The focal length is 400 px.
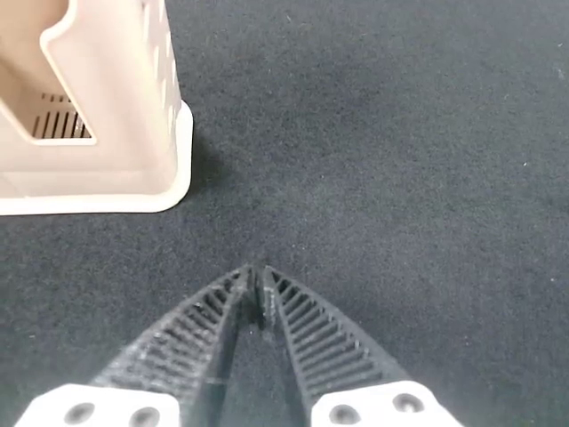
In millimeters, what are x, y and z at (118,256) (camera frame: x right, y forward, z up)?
(-74, 187, -22)

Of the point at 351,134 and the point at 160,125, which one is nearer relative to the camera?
the point at 160,125

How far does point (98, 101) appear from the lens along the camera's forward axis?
12.9 cm

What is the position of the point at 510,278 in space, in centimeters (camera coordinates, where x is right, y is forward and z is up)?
(11.2, 19.6, -3.4)

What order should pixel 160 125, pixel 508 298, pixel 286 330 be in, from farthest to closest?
pixel 508 298
pixel 160 125
pixel 286 330

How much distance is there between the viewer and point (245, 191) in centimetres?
20.5

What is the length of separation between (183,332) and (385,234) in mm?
129

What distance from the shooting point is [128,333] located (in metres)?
0.17

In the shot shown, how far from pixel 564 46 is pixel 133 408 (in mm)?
317

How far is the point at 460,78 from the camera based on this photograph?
244mm

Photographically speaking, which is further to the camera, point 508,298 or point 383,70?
point 383,70

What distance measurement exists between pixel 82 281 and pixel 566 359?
0.22m

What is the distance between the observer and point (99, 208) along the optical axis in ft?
0.64

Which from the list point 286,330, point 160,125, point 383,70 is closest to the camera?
point 286,330

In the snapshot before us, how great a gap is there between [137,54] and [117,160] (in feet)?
0.17

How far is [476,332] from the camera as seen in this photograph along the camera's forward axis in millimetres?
185

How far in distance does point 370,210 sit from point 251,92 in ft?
0.31

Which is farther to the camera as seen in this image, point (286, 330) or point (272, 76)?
point (272, 76)

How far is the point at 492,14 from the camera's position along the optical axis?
10.59 inches

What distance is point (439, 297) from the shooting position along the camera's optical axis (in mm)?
190

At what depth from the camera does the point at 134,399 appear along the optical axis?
75mm

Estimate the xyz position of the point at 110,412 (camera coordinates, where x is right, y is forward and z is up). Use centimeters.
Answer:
(-3.0, 7.2, -3.6)

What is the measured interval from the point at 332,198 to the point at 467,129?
0.299 ft
